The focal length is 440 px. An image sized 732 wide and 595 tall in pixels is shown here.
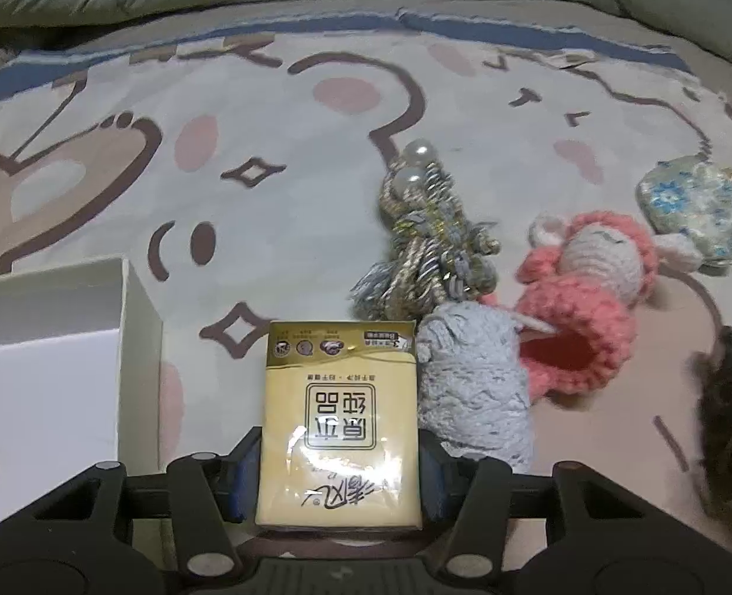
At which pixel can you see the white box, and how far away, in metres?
[46, 352], 0.177 metres

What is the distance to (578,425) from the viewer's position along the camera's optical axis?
0.177 meters

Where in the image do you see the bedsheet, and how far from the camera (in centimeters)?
(281, 129), 25.9 centimeters

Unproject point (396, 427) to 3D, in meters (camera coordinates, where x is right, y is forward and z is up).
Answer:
(0.010, 0.136, -0.041)

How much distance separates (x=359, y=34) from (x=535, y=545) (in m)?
0.366

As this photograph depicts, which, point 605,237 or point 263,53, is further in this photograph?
point 263,53

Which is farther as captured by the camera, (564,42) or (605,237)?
(564,42)

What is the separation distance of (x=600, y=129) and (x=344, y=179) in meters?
0.216

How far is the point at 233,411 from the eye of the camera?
0.561 ft

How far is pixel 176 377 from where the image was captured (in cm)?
17.8

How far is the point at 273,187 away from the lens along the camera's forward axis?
23.5cm

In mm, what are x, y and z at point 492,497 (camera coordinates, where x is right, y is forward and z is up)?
(26, 81, -40)

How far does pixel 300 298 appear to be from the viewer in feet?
0.657

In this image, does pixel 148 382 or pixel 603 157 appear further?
pixel 603 157

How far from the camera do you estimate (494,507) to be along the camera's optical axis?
0.076 metres

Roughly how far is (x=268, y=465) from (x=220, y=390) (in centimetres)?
6.0

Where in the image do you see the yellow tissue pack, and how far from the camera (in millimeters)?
(339, 424), 135 millimeters

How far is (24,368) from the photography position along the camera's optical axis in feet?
0.561

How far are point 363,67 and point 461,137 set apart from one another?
0.095 m

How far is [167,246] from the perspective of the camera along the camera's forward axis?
21.3 centimetres
